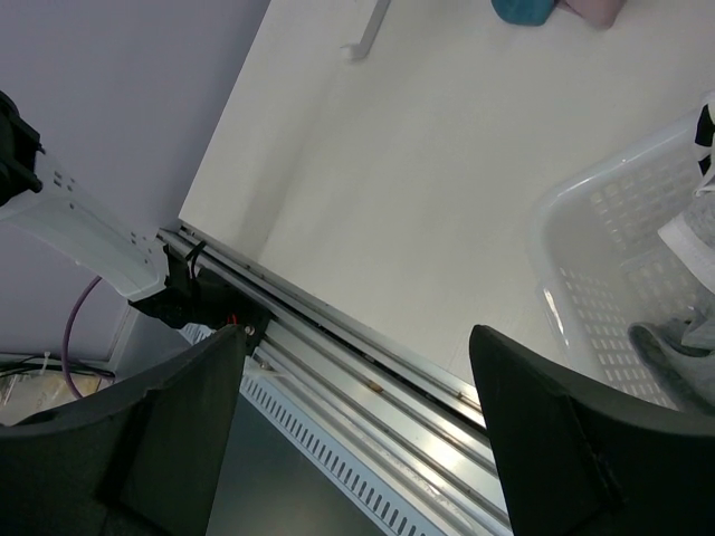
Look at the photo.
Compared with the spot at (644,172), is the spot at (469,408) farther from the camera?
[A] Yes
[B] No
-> [A] Yes
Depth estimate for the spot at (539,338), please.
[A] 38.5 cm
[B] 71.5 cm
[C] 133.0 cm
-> [A] 38.5 cm
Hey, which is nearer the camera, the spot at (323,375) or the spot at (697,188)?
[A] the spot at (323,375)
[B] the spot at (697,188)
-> [B] the spot at (697,188)
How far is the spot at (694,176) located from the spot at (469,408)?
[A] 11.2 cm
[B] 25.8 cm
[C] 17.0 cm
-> [B] 25.8 cm
